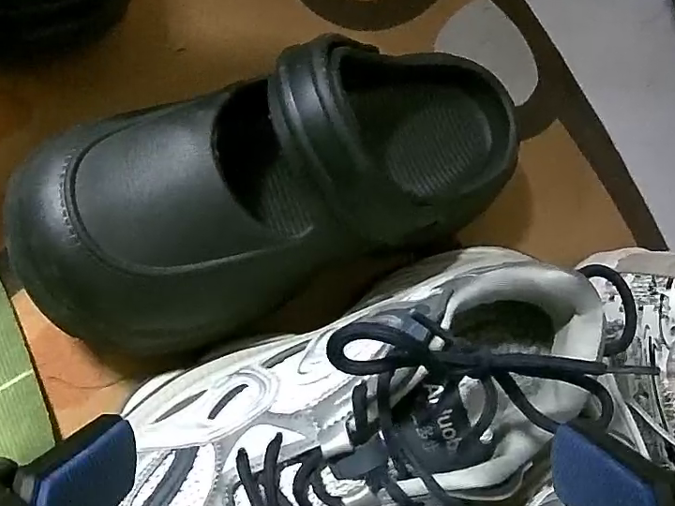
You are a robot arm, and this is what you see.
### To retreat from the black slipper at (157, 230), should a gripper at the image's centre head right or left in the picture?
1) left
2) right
2)

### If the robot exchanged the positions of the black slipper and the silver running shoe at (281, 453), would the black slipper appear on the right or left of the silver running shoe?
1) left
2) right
2)

